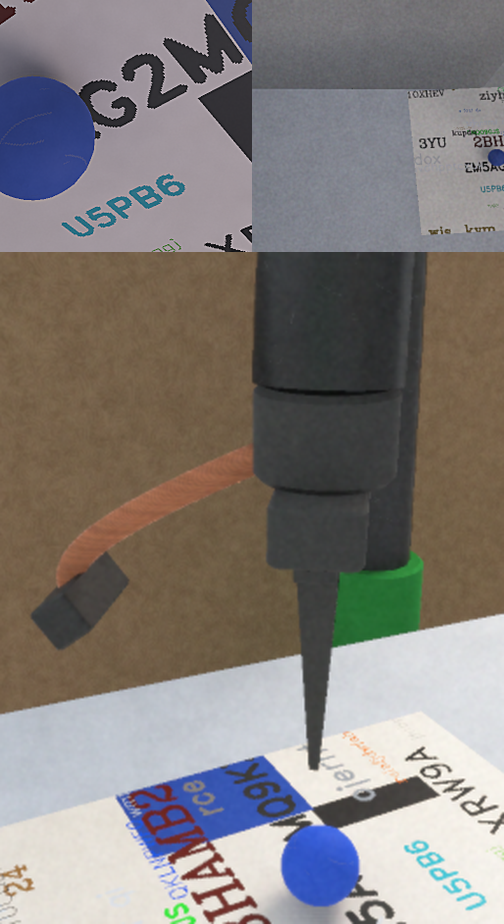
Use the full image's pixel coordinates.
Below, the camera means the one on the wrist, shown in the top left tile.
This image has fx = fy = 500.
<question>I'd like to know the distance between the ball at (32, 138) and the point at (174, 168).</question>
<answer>78 mm</answer>
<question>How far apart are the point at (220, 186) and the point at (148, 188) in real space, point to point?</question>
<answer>30 mm</answer>
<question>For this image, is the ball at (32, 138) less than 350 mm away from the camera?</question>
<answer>Yep</answer>
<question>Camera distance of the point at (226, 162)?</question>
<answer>203 mm</answer>
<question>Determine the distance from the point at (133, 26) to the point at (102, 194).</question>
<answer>85 mm</answer>
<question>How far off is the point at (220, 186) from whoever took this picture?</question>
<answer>213 mm</answer>
